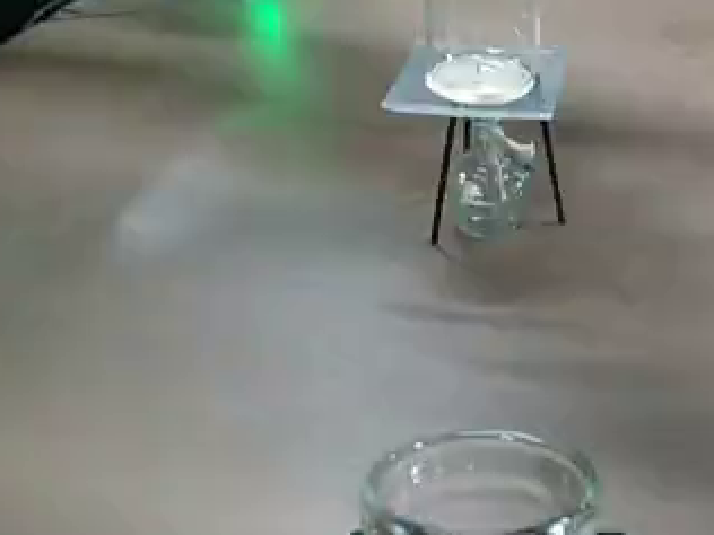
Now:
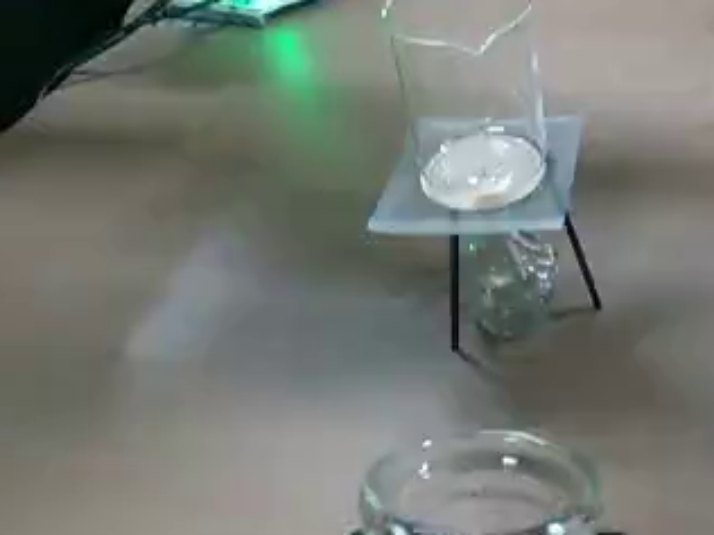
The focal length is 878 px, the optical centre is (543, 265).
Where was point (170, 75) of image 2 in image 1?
[159, 22]
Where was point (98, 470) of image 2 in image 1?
[93, 311]
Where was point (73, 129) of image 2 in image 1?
[63, 53]
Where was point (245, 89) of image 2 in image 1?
[230, 41]
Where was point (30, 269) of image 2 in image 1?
[21, 157]
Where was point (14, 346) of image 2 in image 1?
[6, 213]
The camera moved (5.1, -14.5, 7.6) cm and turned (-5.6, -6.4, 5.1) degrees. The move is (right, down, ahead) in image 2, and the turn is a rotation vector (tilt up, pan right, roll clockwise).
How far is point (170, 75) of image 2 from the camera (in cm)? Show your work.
Match in image 1: (159, 22)
Lens distortion: small
Without the rotation = (159, 22) rotated by (5.6, 6.4, -5.1) degrees = (238, -30)
Disparity in y = -30 - 75 = -105 px
Pixels from centre = -30 - 265 = -295 px
Depth = (focal length · move down - pixels from centre · move ahead) / disparity = (878 · (-14.5) - (-295) · 7.6) / (-105) = (-12731 - (-2242)) / (-105) = -10489 / (-105) = 99.9 cm
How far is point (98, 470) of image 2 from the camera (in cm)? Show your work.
Match in image 1: (93, 311)
Lens distortion: small
Without the rotation = (93, 311) rotated by (5.6, 6.4, -5.1) degrees = (213, 259)
Disparity in y = 259 - 470 = -211 px
Pixels from centre = 259 - 265 = -6 px
Depth = (focal length · move down - pixels from centre · move ahead) / disparity = (878 · (-14.5) - (-6) · 7.6) / (-211) = (-12731 - (-45.6)) / (-211) = -12685.4 / (-211) = 60.1 cm
